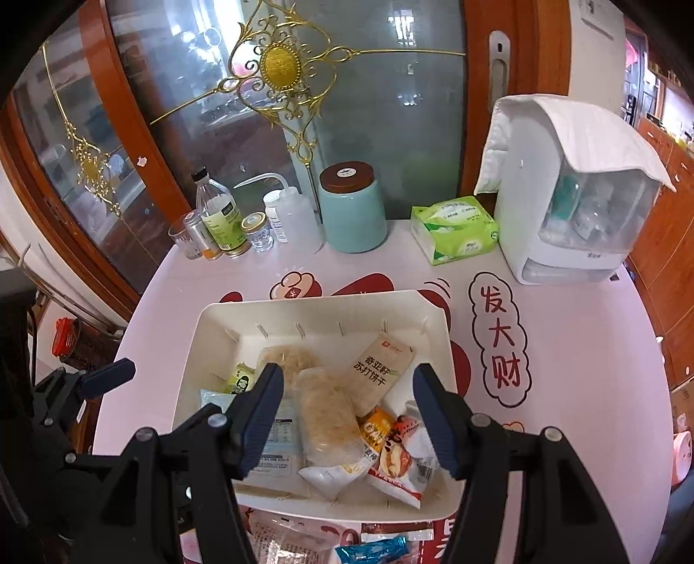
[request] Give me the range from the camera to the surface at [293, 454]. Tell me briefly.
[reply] Approximately 0.261 metres.
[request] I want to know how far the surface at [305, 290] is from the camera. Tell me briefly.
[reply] About 0.436 metres.
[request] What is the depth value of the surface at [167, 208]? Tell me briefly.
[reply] Around 0.502 metres.
